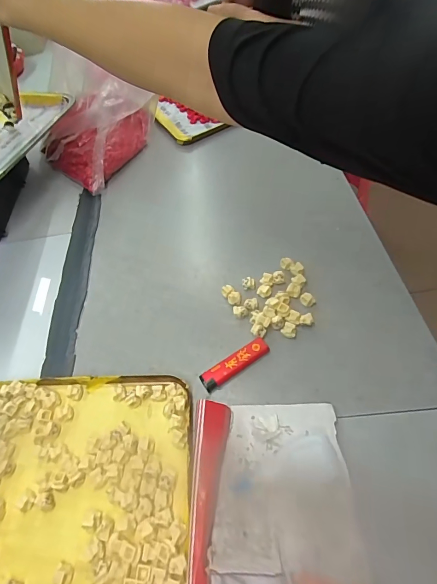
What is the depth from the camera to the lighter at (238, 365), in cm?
36.2
